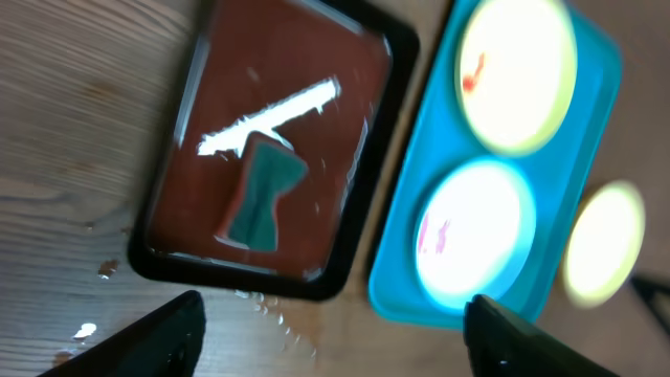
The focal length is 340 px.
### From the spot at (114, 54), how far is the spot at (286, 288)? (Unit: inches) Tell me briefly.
~9.6 inches

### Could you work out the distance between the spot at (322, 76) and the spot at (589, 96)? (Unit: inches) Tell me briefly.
roughly 15.8 inches

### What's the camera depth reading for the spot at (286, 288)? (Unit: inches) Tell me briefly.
About 13.0 inches from the camera.

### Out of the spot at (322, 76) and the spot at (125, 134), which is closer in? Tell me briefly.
The spot at (125, 134) is closest.

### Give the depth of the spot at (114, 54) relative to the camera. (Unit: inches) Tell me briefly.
Depth: 10.1 inches.

